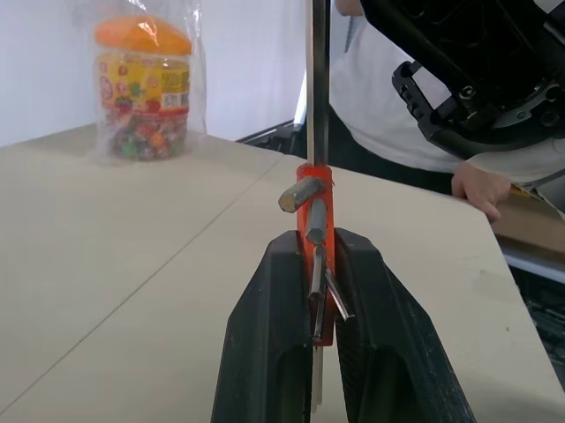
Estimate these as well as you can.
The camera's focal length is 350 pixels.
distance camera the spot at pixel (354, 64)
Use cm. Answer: 80.1 cm
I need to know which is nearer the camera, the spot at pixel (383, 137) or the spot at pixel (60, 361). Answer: The spot at pixel (60, 361)
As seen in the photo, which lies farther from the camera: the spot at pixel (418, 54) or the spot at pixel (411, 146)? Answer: The spot at pixel (411, 146)
